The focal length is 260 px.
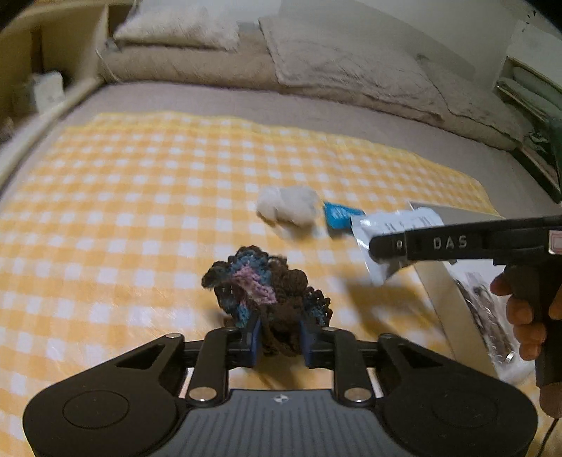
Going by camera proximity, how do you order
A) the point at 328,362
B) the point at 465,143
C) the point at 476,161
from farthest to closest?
1. the point at 465,143
2. the point at 476,161
3. the point at 328,362

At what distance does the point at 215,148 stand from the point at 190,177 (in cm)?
9.3

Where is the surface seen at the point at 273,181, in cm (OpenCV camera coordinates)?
(-1.1, -11.0, 37.6)

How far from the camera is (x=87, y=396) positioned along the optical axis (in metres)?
0.048

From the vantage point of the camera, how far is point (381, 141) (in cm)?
57.0

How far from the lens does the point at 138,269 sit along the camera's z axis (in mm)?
225

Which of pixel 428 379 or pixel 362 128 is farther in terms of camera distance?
pixel 362 128

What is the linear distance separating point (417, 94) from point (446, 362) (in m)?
1.048

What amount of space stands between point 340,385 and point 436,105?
112.8 cm

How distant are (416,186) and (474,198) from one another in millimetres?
225

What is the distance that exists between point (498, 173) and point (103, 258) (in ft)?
3.961

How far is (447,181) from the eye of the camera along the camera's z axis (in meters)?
0.526

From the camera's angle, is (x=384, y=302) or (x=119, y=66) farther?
(x=119, y=66)

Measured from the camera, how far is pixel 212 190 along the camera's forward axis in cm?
33.0

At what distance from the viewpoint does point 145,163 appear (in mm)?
329

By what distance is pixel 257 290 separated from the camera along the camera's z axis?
0.154 m

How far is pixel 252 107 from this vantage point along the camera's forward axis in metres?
0.552

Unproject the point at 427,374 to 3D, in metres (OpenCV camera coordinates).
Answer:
(0.044, 0.035, 0.063)

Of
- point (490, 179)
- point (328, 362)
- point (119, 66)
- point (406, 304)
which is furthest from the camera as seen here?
point (490, 179)

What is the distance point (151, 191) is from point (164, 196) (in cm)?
2.2

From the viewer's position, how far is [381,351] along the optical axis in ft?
0.291

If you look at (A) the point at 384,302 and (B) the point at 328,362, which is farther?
(A) the point at 384,302

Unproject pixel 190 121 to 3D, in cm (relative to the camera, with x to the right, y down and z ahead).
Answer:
(-17.0, -25.8, 43.2)
